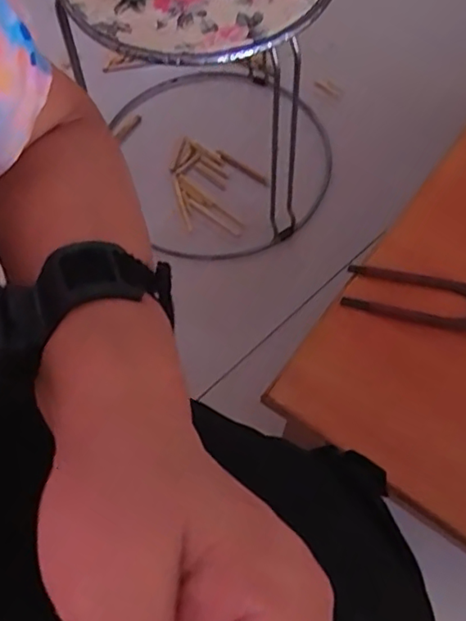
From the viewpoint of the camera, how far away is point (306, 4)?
56.7 cm

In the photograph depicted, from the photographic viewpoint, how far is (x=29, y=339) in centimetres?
21.7

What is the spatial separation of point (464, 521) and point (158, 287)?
1.005 ft

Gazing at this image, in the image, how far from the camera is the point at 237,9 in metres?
0.555

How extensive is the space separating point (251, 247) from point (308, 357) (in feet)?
1.229

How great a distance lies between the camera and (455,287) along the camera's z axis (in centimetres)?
49.5

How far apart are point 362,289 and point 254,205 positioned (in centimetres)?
35.9

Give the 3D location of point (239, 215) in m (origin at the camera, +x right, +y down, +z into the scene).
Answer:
(0.010, -0.136, 0.822)

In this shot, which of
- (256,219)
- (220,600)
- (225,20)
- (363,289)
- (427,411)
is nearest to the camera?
(220,600)

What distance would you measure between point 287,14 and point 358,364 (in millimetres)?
337

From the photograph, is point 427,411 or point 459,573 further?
point 459,573

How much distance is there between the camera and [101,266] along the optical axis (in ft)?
0.747

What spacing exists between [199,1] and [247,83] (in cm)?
38.5

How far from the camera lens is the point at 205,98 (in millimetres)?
938

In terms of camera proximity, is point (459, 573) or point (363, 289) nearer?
point (363, 289)

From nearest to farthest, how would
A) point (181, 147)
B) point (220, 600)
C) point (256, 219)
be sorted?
point (220, 600), point (256, 219), point (181, 147)

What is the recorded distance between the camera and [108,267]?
229 mm

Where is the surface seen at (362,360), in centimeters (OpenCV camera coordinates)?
(10.4, 4.0, 46.1)

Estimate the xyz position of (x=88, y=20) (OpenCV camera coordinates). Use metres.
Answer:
(-0.140, -0.283, 0.559)

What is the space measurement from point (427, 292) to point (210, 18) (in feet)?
1.089

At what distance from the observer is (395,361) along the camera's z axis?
461 mm

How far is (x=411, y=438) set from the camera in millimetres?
433

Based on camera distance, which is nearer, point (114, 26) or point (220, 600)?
point (220, 600)
